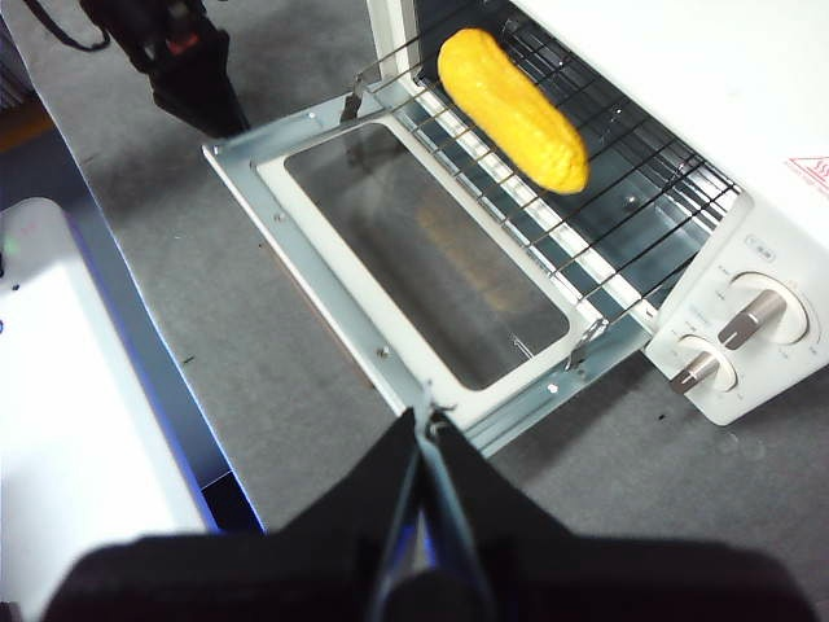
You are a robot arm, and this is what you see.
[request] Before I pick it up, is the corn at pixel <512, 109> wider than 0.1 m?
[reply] No
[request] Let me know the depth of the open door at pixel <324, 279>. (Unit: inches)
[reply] 13.6 in
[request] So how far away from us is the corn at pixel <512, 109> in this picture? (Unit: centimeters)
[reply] 35.2 cm
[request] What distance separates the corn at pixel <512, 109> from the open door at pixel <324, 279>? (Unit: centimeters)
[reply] 15.2 cm
